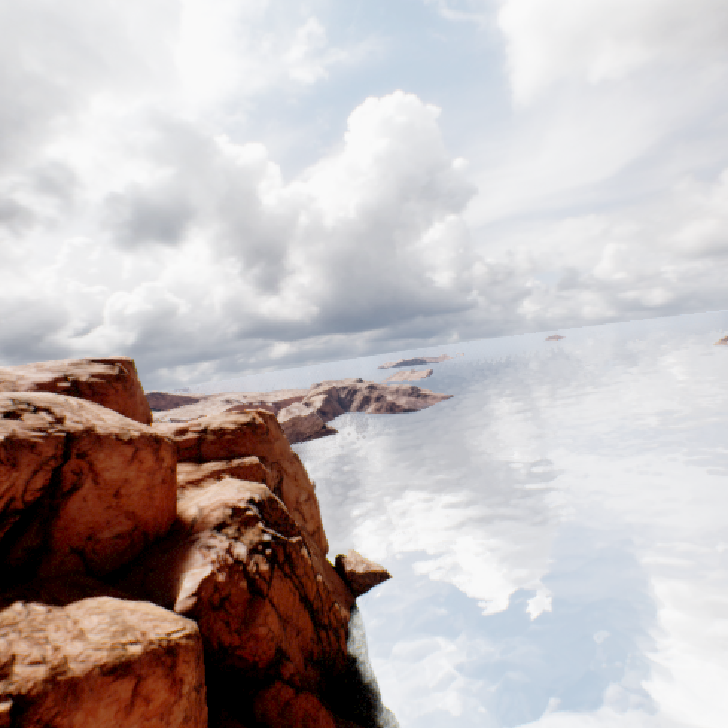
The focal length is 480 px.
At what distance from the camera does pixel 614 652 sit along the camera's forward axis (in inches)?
1507

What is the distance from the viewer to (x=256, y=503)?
38.2 m

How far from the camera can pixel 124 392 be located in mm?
41495

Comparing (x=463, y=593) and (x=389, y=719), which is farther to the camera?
(x=463, y=593)

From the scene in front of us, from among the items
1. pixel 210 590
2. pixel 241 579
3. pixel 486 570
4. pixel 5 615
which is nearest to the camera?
pixel 5 615

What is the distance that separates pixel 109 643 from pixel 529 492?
62.1m

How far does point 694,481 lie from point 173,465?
68021 millimetres

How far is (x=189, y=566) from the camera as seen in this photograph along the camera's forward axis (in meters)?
30.8

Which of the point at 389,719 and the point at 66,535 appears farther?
the point at 389,719

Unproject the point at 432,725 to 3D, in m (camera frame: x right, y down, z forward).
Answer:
(4.58, 24.53, 34.03)

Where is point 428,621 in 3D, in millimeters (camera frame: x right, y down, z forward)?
(5802, 23651, 45487)

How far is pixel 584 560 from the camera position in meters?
51.9

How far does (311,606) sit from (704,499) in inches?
2075

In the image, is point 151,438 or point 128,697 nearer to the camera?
point 128,697

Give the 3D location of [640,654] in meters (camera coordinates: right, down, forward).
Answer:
(20.81, 21.84, 37.74)

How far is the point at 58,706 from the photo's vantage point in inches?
782

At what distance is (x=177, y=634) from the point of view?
24638 millimetres

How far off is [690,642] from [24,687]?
4351cm

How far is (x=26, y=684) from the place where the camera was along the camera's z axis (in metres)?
19.5

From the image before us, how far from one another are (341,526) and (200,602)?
43370mm

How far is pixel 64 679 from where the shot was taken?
20.4 metres

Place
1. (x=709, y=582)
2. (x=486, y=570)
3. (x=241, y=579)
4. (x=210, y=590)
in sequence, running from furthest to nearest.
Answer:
(x=486, y=570)
(x=709, y=582)
(x=241, y=579)
(x=210, y=590)

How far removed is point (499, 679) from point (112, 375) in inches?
1556
